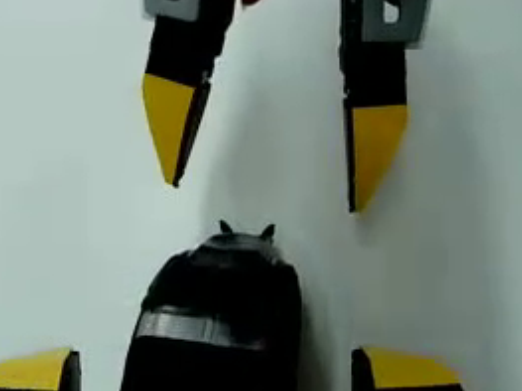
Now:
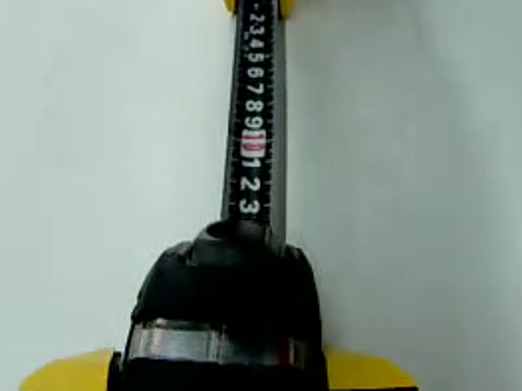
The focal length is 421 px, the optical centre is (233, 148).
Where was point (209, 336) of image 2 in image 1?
[205, 322]
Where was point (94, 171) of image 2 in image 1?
[110, 198]
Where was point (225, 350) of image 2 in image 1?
[217, 333]
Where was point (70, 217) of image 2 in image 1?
[86, 238]
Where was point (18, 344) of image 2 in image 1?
[30, 351]
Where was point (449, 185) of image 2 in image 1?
[437, 220]
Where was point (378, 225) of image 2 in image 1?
[368, 255]
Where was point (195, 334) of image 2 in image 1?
[194, 319]
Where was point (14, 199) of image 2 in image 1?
[34, 219]
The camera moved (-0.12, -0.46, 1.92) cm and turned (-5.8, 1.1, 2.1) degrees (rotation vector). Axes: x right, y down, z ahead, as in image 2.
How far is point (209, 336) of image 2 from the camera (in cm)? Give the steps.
Match in image 1: (205, 322)
Lens distortion: too large to triangulate
Depth by eye: about 7.9 cm
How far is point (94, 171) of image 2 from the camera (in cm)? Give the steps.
Match in image 1: (110, 198)
Lens distortion: small
Corrected for the turn = (110, 198) rotated by (5.8, -1.1, -2.1) degrees = (103, 160)
Shift in y = 160 - 171 = -11 px
Pixels from centre = 160 - 148 = 12 px
Depth = (focal length * move down - pixels from centre * move ahead) / shift = (421 * (-0.46) - 12 * 1.92) / (-11) = (-193.66 - 23.04) / (-11) = -216.7 / (-11) = 19.7 cm
